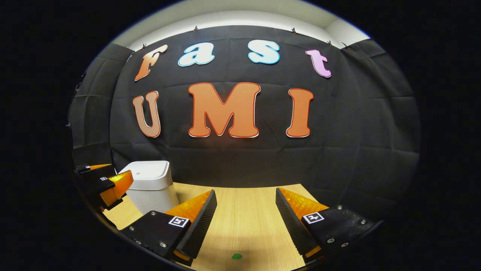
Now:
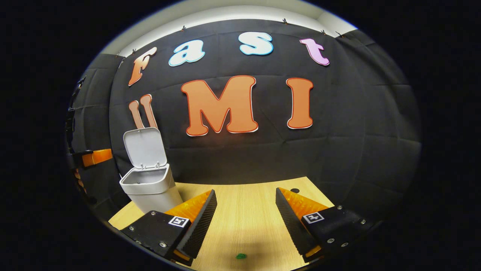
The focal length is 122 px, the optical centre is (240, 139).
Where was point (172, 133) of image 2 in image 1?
[174, 131]
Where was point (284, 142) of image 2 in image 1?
[281, 149]
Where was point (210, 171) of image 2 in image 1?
[208, 172]
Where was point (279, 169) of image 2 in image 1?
[275, 175]
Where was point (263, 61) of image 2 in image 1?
[269, 69]
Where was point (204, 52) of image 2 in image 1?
[214, 56]
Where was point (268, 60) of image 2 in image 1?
[274, 69]
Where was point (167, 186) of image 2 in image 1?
[166, 184]
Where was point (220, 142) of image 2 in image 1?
[220, 145]
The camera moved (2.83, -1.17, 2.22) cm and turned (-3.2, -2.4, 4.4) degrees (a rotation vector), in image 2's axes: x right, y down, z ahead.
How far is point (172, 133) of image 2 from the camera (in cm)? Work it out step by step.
Same point in image 1: (174, 131)
Lens distortion: too large to triangulate
Depth ≈ 59.2 cm
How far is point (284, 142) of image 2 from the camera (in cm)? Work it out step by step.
Same point in image 1: (281, 149)
Lens distortion: small
With the camera's turn undone = (281, 149) rotated by (3.2, 2.4, -4.4) degrees = (287, 139)
Parallax in x = 287 − 284 = 3 px, too small to triangulate
Depth ≈ 64.3 cm
